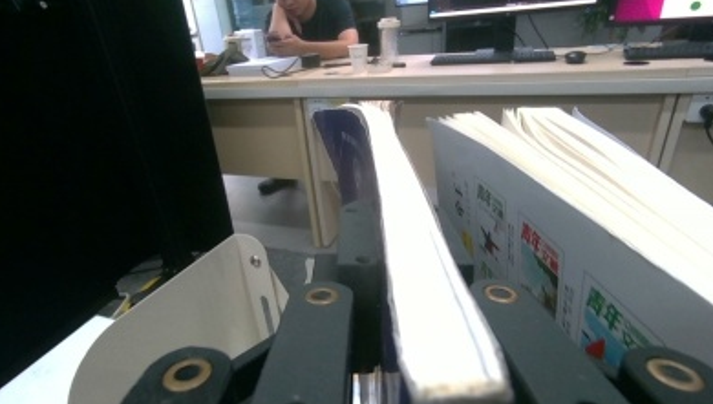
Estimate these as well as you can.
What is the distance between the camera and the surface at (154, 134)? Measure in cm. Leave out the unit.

132.5

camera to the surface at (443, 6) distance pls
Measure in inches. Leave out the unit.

62.6

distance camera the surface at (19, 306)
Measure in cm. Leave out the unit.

111.3

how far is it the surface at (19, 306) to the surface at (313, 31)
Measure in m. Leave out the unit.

1.639

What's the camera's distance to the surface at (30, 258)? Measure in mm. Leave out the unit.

1126

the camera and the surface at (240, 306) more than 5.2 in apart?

yes

